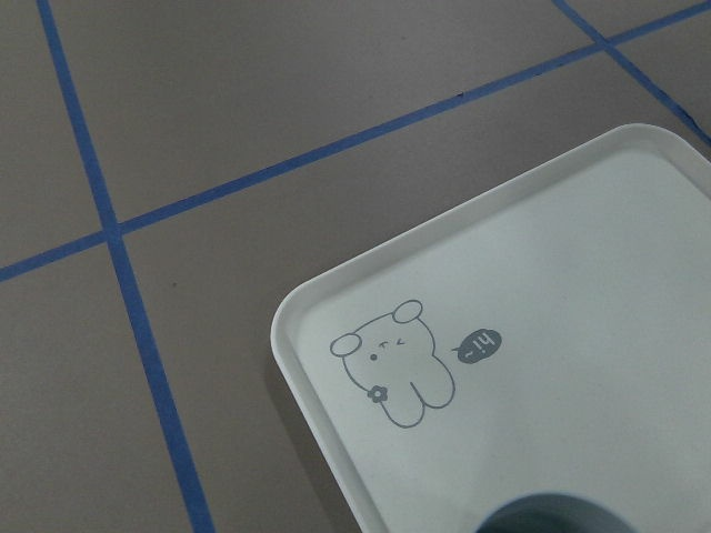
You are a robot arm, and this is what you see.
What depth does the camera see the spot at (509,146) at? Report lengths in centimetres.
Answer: 34.7
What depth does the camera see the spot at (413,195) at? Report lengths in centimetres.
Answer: 32.7
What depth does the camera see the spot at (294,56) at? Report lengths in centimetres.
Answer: 38.7
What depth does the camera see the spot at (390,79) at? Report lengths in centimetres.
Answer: 37.6
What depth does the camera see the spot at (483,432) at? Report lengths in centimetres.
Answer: 25.8
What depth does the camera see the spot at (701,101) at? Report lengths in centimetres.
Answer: 36.7
